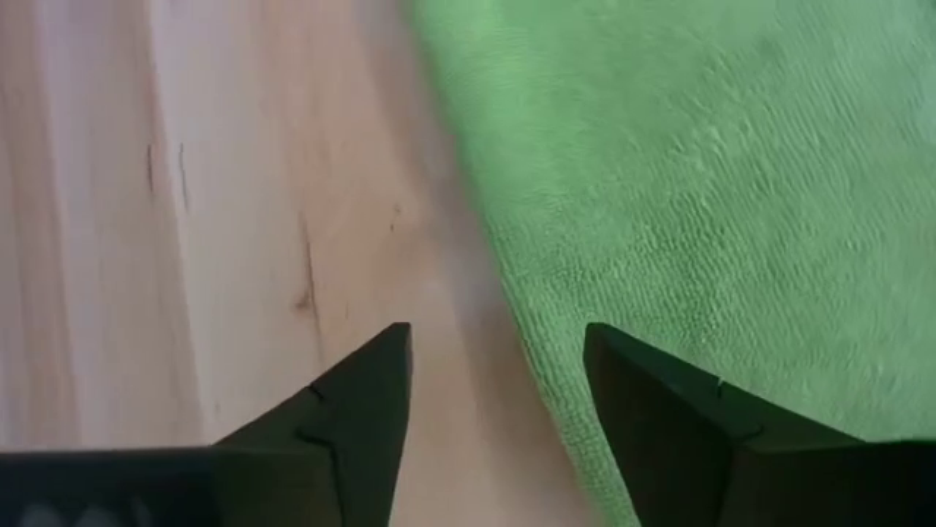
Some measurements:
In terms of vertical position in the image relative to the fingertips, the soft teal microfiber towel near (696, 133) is further up.
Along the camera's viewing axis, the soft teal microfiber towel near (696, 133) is 14.1 cm out.
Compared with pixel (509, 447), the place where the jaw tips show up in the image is higher.
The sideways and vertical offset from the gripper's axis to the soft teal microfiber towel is 5.8 cm right and 4.2 cm up.
